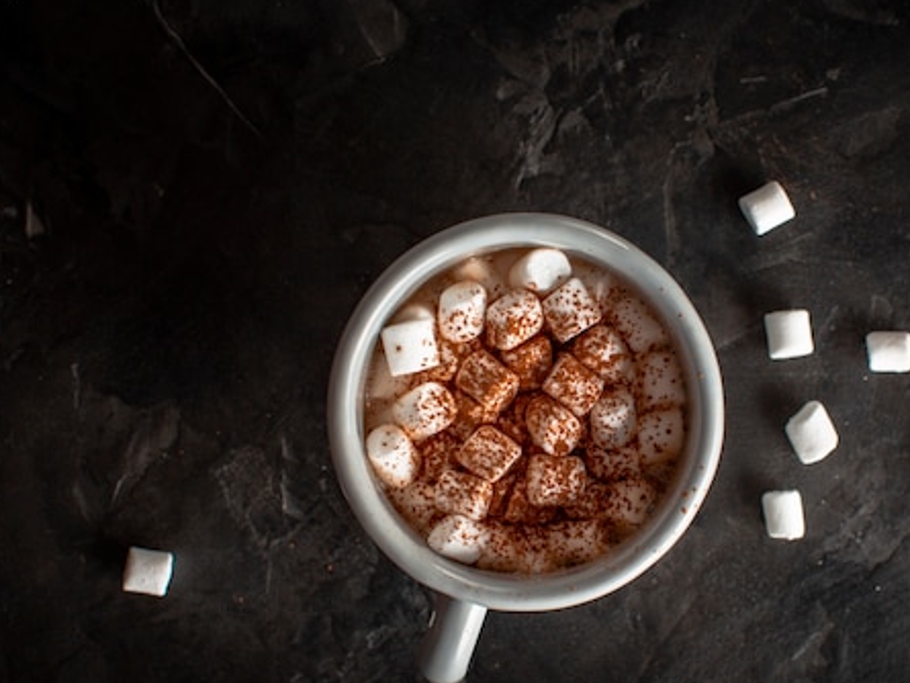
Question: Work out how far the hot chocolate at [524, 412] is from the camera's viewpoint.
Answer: around 44.2 cm

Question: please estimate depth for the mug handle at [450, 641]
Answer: around 43.7 cm

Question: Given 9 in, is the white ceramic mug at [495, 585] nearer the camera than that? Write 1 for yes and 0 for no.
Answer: 0

